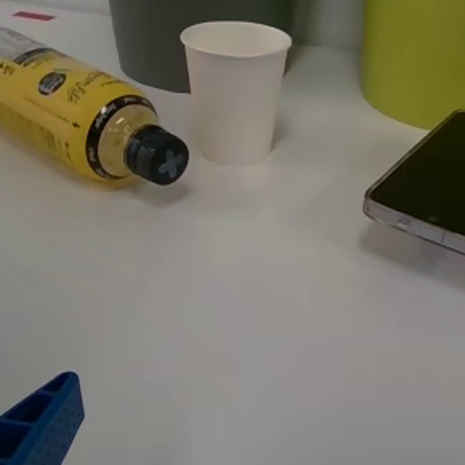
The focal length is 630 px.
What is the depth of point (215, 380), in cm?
27.0
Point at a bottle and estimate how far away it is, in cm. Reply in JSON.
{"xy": [55, 101], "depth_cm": 37.9}
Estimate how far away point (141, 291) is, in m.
0.316
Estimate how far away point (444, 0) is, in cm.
45.6
